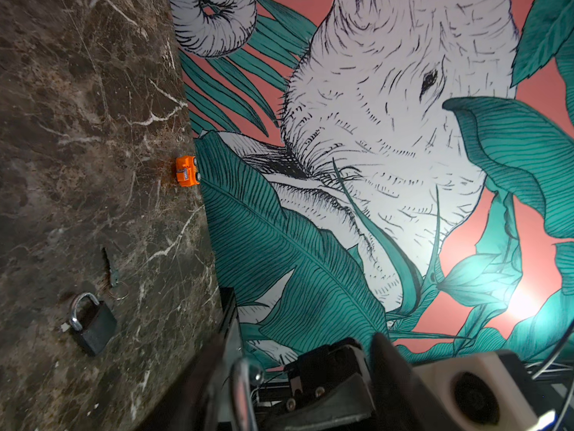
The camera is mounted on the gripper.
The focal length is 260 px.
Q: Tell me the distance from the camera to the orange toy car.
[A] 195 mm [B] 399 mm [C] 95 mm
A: [B] 399 mm
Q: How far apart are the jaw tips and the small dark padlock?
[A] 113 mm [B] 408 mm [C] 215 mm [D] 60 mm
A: [C] 215 mm
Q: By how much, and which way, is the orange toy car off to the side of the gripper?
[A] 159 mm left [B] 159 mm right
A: [A] 159 mm left
